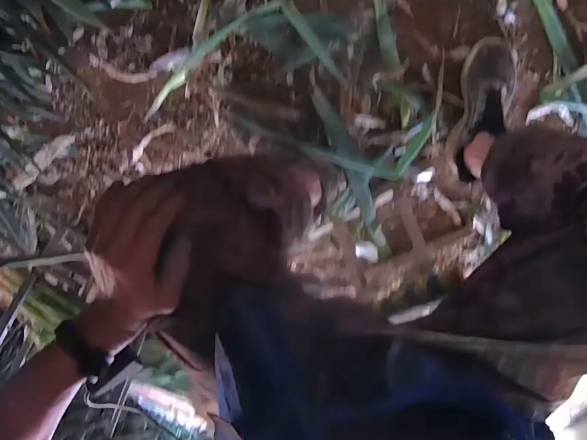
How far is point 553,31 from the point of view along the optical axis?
0.57m

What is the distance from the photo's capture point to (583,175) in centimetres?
33.1

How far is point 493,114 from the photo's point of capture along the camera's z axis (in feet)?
2.11

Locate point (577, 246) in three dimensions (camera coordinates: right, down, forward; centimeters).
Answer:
(26.2, 3.4, 31.9)

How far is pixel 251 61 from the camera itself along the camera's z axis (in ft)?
2.30

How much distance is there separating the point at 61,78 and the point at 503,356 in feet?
3.25

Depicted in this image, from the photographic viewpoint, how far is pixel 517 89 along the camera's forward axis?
0.67 meters

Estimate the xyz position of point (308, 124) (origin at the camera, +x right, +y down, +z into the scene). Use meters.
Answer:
(0.028, -0.180, 0.764)

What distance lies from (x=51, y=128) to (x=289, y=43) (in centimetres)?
65.9

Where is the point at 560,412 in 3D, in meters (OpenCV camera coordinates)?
(1.522, 1.228, 1.878)

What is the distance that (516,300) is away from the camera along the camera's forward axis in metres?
0.37

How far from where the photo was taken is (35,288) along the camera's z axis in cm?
101.9

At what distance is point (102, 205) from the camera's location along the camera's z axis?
37.7cm

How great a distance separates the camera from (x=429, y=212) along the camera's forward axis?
889 millimetres
